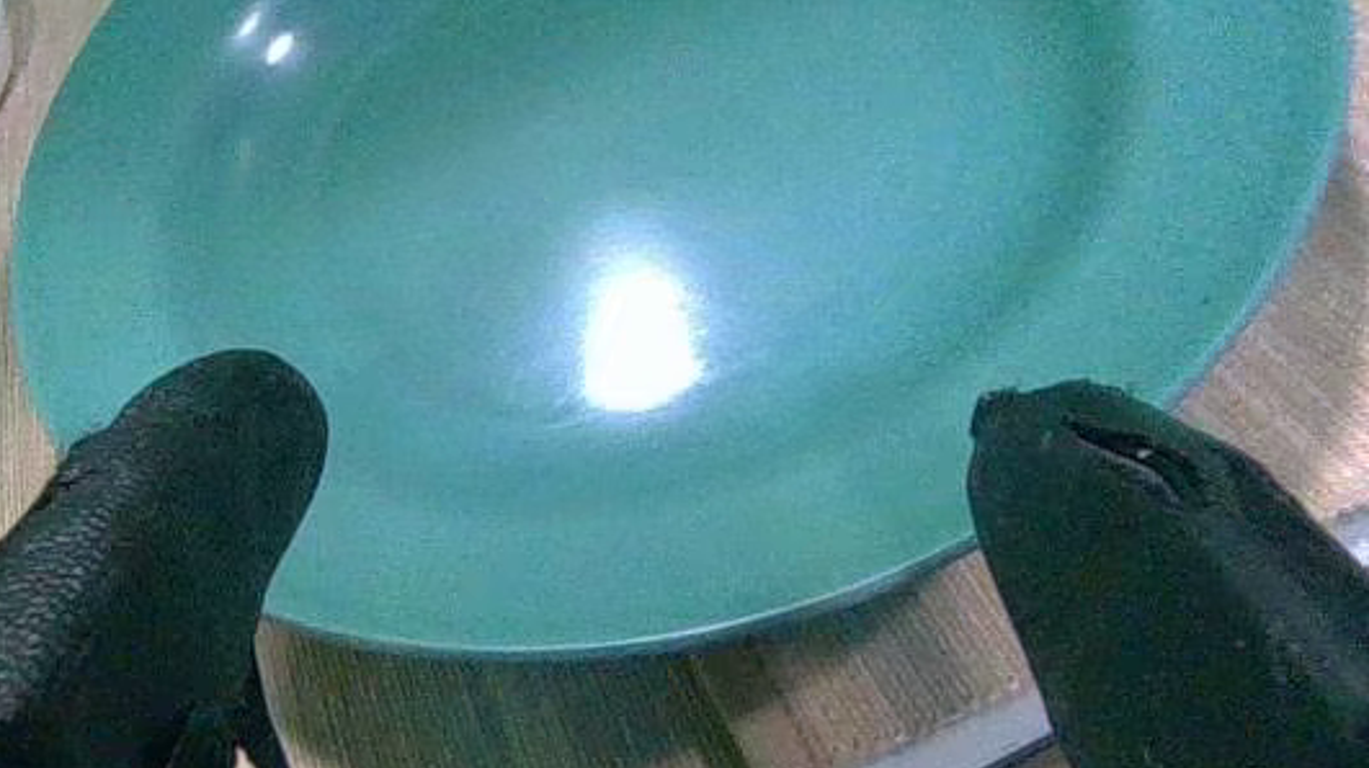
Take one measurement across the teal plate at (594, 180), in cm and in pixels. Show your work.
True span ~ 20.8 cm
Edge pixels: (27, 180), (1321, 180)
Apparent span = 1321 - 27 = 1294 px
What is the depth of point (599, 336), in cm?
17.1
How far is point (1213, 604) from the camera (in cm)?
6.7
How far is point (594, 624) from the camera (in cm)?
12.8
